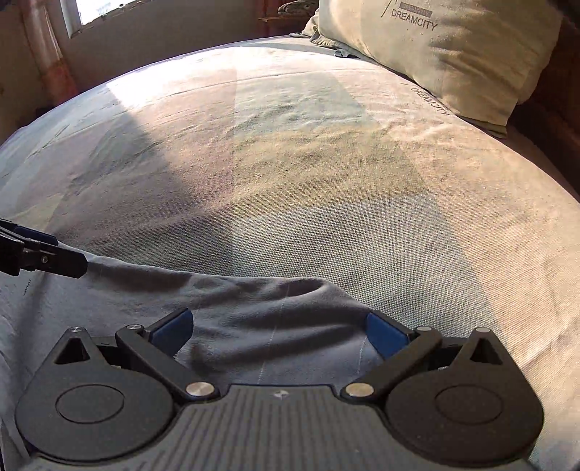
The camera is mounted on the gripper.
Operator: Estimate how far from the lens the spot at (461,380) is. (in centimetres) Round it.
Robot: 5 cm
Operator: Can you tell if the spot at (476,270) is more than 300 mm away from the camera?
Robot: no
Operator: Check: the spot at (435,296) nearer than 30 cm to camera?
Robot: yes
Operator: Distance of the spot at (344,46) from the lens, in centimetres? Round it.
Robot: 57 cm
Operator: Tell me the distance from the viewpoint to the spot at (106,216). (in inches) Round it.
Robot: 9 in
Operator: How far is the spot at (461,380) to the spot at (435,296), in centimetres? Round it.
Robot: 12 cm
